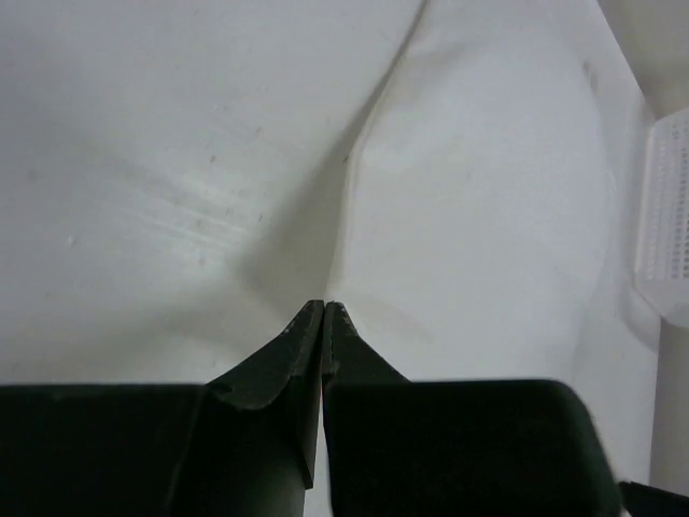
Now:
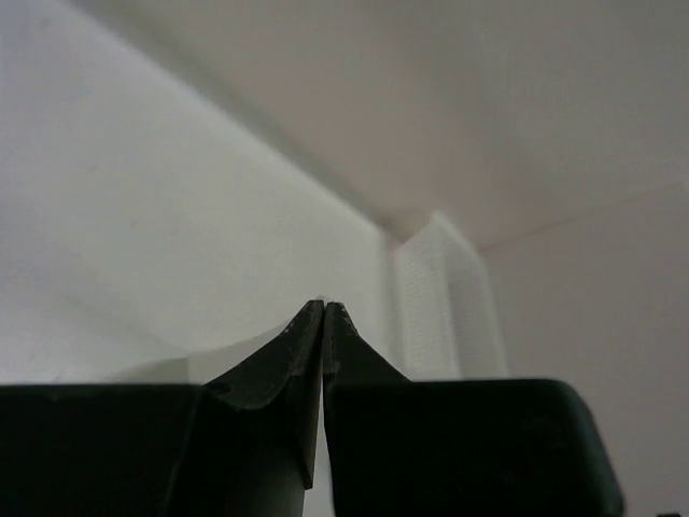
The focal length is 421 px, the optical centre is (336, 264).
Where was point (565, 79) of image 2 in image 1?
out of view
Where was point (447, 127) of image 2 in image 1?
out of view
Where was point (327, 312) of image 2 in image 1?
on the gripper
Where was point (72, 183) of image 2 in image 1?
out of view
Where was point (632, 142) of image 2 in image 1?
out of view
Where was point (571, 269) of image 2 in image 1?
out of view
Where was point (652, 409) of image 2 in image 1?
out of view
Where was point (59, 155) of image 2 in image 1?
out of view
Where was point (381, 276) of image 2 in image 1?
[633, 151]
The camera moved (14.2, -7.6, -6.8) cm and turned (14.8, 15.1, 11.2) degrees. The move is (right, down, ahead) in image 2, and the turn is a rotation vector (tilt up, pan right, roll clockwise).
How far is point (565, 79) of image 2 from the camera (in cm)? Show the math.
In image 1: out of view, so can't triangulate
Estimated depth ≈ 55.0 cm
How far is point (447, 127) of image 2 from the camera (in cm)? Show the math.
In image 1: out of view, so can't triangulate
Estimated depth ≈ 62.1 cm
